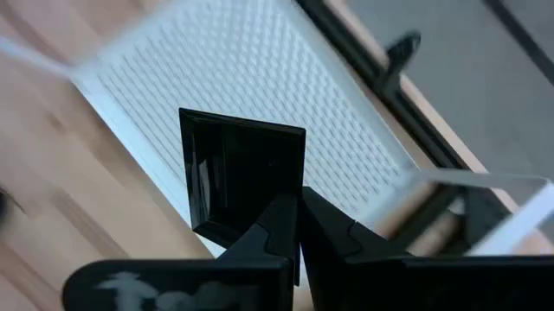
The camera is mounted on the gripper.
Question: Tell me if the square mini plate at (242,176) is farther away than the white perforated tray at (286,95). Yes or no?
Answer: no

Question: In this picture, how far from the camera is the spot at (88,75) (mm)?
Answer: Roughly 286 millimeters.

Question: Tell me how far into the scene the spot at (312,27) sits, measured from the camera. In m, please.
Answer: Close to 0.308 meters.

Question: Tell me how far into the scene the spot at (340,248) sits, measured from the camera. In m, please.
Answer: Roughly 0.062 meters.

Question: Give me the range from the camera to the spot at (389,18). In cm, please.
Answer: I'd estimate 122.1 centimeters.

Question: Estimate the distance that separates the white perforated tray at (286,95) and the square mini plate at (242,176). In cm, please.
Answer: Looks like 20.2 centimeters.

